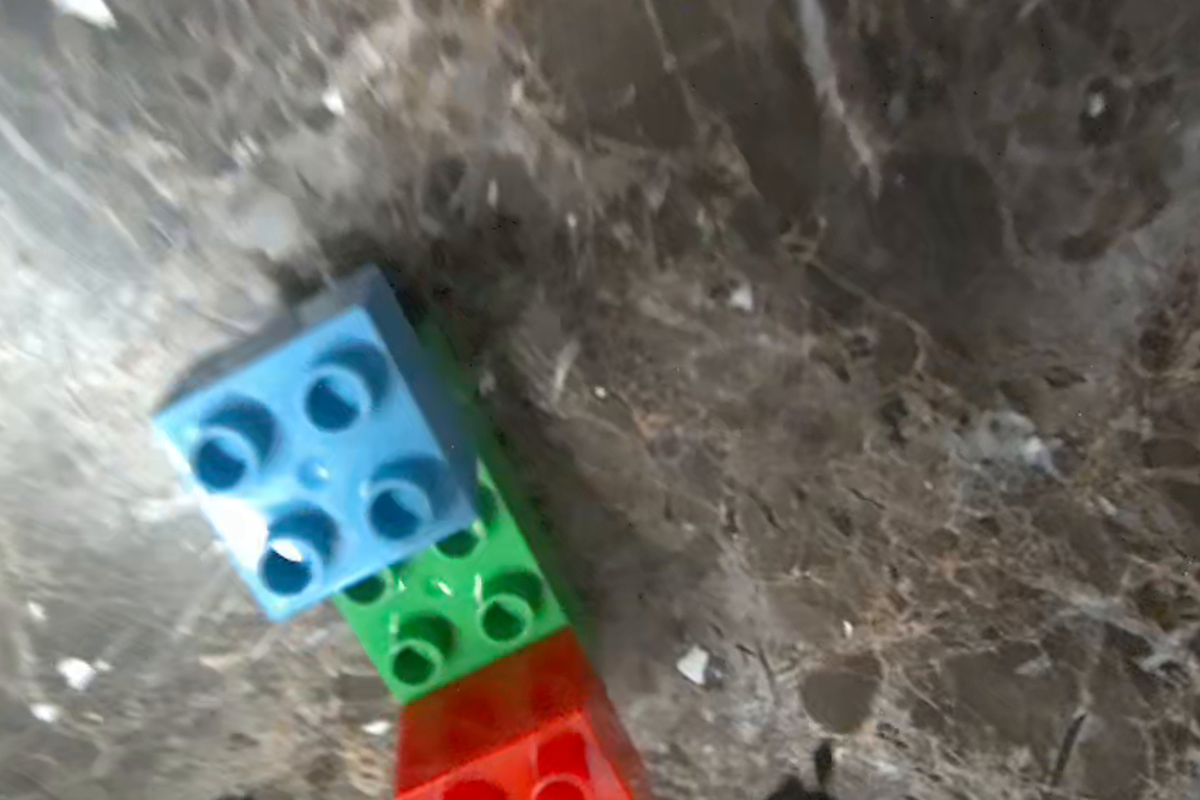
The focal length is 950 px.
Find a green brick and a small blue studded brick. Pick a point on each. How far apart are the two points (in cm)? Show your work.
Green brick: at (473, 596), depth ≈ 15.0 cm
Small blue studded brick: at (322, 443), depth ≈ 12.2 cm
Difference in the image plane ≈ 3.2 cm
Depth difference = 15.0 − 12.2 = 2.8 cm
Distance = √(difference in the image plane² + depth difference²) = √(3.2² + 2.8²) = 4.3 cm
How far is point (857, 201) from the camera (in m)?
0.156
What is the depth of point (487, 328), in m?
0.160
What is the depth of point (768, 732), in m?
0.187
